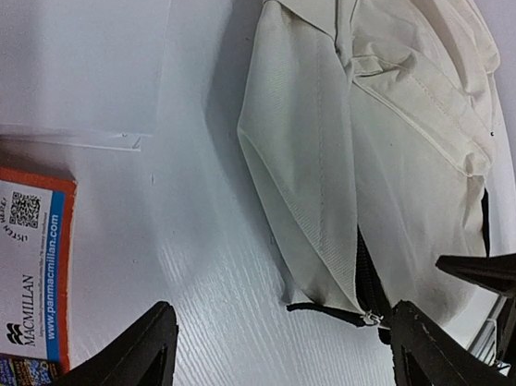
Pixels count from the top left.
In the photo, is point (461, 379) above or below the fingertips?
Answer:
below
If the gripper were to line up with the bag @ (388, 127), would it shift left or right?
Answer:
right
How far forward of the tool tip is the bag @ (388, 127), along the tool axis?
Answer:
158 millimeters
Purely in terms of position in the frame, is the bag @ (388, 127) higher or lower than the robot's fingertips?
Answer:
higher
